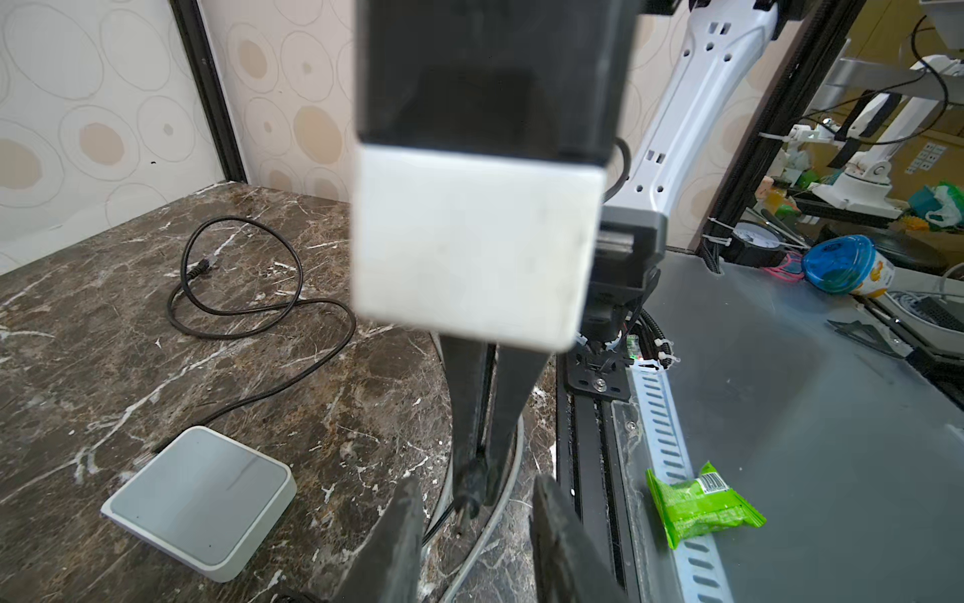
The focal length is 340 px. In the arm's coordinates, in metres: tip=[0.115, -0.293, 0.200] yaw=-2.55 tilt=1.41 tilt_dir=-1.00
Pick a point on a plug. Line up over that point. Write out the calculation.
Plug: at (470, 490)
Going straight down, the gripper lands at: (471, 514)
Gap right in the image ≈ -0.001 m
Gap up in the image ≈ 0.006 m
Image right, in the arm's axes = (cos(yaw), sin(yaw)) = (cos(-2.55), sin(-2.55)) = (-0.830, -0.558)
Image up, in the arm's axes = (-sin(yaw), cos(yaw)) = (0.558, -0.830)
Move = gap right · image right + gap up · image up = -0.001 · (-0.830, -0.558) + 0.006 · (0.558, -0.830) = (0.004, -0.004) m
New position = tip + move = (0.115, -0.293) + (0.004, -0.004) = (0.119, -0.297) m
Length of the move = √(0.004² + (-0.004)²) = 0.006 m
Already lined up (within 0.02 m)? 0.006 < 0.02, so yes
